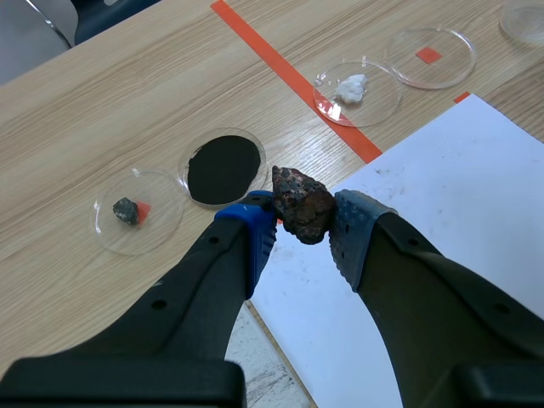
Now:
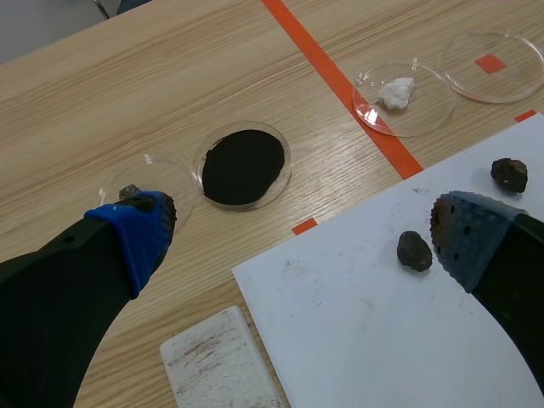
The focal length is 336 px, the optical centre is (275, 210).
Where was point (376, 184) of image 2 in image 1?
[344, 170]
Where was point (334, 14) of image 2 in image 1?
[288, 23]
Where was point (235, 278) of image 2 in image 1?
hidden
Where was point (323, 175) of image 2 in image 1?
[296, 168]
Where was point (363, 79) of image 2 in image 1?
[321, 79]
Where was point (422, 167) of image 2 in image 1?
[381, 151]
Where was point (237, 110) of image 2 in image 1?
[211, 119]
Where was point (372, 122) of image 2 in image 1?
[334, 117]
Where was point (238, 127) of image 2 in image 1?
[214, 135]
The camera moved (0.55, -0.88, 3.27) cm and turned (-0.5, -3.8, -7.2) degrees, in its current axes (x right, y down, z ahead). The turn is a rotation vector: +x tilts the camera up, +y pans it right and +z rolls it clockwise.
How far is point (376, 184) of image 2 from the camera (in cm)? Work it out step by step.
Same point in image 1: (344, 170)
Lens distortion: small
Without the rotation = (344, 170) rotated by (0.5, 3.8, 7.2) degrees = (372, 177)
Parallax in y = 177 - 184 = -7 px, too small to triangulate
Depth by eye ≈ 27.6 cm
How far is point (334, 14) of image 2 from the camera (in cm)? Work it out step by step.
Same point in image 1: (288, 23)
Lens distortion: small
Without the rotation = (288, 23) rotated by (0.5, 3.8, 7.2) degrees = (334, 22)
Parallax in y = 22 - 14 = 8 px, too small to triangulate
Depth by eye ≈ 37.7 cm
